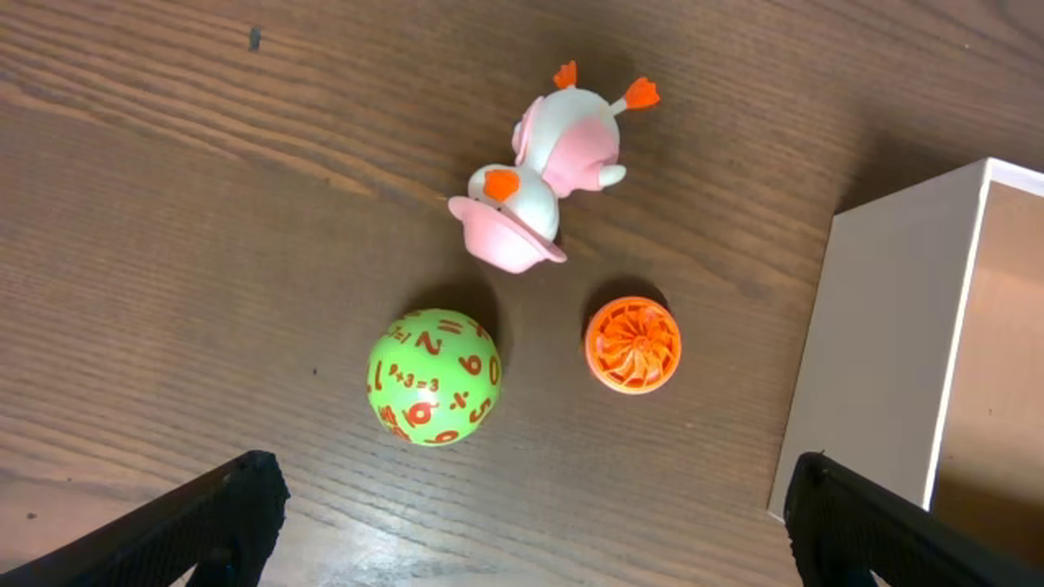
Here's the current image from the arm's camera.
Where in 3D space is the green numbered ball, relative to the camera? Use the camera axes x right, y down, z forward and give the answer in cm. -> (-4.0, 3.6, 23.0)
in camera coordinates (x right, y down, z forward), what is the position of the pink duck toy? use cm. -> (2.0, -8.2, 26.6)
